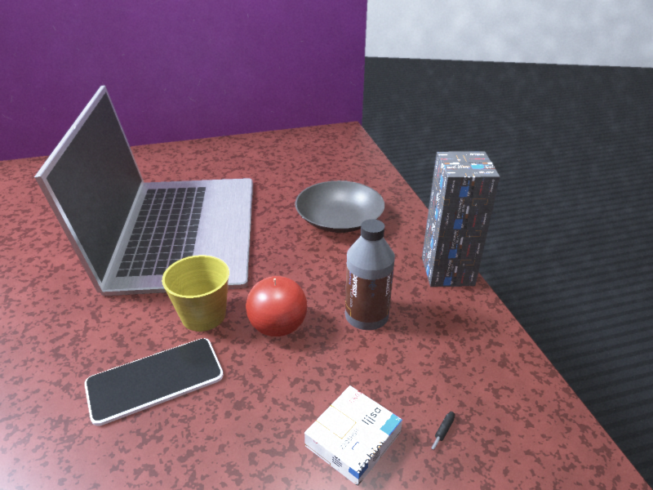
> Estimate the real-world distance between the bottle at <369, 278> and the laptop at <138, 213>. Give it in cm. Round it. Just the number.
49
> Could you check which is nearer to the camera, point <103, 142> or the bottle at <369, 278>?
bottle at <369, 278>
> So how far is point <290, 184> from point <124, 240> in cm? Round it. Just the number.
34
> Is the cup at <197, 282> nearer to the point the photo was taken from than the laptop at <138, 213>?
yes
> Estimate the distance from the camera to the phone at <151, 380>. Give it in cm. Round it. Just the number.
65
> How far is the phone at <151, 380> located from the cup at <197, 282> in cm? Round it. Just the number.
16
